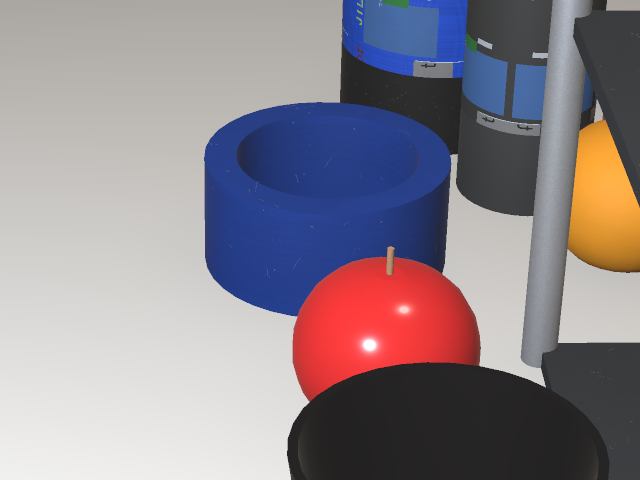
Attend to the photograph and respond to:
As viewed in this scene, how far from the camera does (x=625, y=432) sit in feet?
2.237

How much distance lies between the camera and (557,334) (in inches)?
28.62

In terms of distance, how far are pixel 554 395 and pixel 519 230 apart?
0.905 ft

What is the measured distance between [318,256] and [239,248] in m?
0.035

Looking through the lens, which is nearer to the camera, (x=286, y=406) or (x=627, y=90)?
(x=627, y=90)

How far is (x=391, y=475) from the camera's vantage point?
0.576 metres

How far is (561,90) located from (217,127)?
0.272m

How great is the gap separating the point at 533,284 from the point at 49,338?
0.191 meters

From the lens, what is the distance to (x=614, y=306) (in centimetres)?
77.2

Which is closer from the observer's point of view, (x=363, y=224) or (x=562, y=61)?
(x=562, y=61)

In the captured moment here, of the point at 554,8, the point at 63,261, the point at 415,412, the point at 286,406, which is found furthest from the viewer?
the point at 63,261

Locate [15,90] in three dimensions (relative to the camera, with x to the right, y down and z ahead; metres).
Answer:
(-0.152, -0.075, 0.939)

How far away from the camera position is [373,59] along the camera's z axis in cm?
87.5

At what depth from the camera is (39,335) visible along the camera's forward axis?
74.3cm

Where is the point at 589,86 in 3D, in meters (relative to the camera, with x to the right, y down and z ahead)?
(0.117, -0.067, 0.818)

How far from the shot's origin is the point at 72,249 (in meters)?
0.802

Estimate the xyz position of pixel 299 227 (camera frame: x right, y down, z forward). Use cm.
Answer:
(-0.8, -0.5, 73.9)

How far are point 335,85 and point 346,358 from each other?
0.324 metres

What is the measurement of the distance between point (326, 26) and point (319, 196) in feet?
0.690

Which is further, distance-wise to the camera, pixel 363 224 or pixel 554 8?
pixel 363 224

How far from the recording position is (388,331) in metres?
0.650

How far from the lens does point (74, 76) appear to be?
37.59 inches

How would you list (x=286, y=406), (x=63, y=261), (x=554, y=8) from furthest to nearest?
1. (x=63, y=261)
2. (x=286, y=406)
3. (x=554, y=8)
